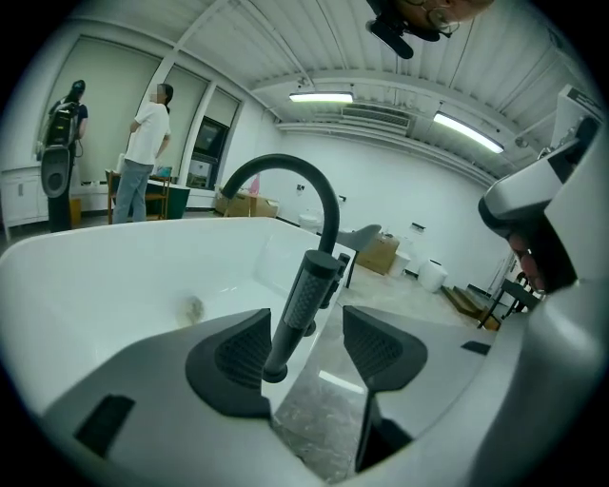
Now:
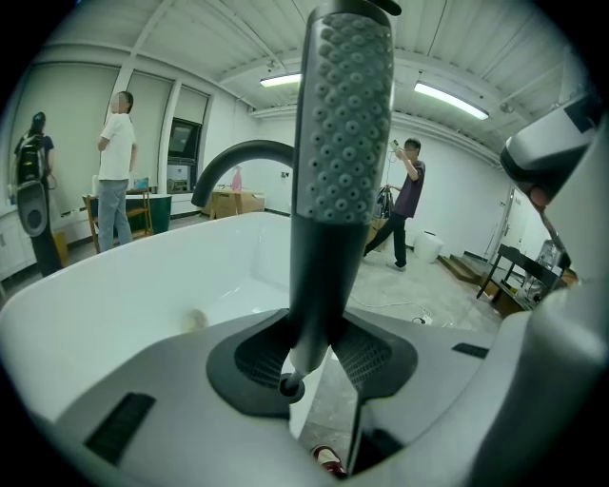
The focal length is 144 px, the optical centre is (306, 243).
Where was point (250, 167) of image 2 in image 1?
[269, 175]
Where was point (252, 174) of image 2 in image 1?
[270, 181]
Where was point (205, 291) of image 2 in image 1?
[206, 282]
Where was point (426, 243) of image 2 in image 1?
[431, 272]
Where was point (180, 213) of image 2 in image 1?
[195, 207]
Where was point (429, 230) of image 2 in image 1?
[435, 259]
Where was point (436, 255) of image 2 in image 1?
[439, 285]
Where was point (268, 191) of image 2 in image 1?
[282, 200]
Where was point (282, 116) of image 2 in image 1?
[305, 131]
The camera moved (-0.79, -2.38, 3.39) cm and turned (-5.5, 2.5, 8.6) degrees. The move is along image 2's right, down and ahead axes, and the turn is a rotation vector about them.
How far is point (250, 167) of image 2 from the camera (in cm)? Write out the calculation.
Match in image 1: (269, 175)
Lens distortion: too large to triangulate
Depth ≈ 326.3 cm
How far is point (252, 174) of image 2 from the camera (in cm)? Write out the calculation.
Match in image 1: (270, 181)
Lens distortion: too large to triangulate
Depth ≈ 338.1 cm
